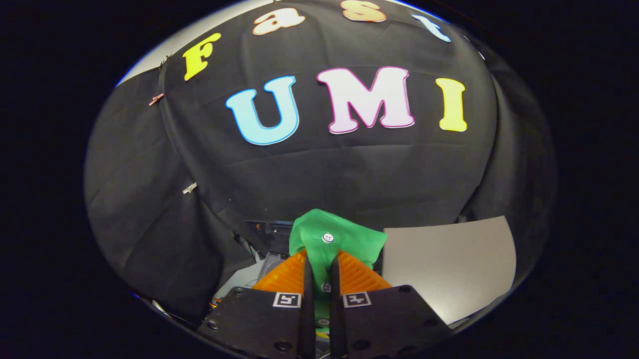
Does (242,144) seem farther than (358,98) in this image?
Yes

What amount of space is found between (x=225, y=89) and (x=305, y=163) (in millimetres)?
570

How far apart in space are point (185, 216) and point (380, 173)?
1072 millimetres

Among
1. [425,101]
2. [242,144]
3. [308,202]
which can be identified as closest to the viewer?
[425,101]

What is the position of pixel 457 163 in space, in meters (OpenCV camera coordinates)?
(0.693, -0.135, 0.631)

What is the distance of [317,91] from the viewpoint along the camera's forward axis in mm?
527

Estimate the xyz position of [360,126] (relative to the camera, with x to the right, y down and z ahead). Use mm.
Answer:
(147, -273, 602)

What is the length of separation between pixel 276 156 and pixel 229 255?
81.8cm

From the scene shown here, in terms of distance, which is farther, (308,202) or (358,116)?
(308,202)

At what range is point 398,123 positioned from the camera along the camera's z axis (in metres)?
0.58

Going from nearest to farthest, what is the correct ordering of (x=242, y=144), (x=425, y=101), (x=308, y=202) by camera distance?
1. (x=425, y=101)
2. (x=242, y=144)
3. (x=308, y=202)

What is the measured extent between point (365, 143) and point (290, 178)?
0.40m

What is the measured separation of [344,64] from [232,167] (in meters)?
0.77

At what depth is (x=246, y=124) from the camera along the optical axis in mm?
623

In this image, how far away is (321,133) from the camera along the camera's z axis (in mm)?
639

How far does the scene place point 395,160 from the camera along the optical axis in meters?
0.68

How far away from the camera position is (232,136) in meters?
0.66

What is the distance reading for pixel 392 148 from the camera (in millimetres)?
644

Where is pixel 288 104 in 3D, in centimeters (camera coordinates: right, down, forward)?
(-14.1, -37.2, 56.4)

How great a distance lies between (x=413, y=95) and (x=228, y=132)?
2.733ft

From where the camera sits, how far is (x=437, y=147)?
1.986 ft

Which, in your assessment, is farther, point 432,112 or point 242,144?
point 242,144

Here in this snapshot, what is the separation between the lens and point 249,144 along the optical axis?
0.68m
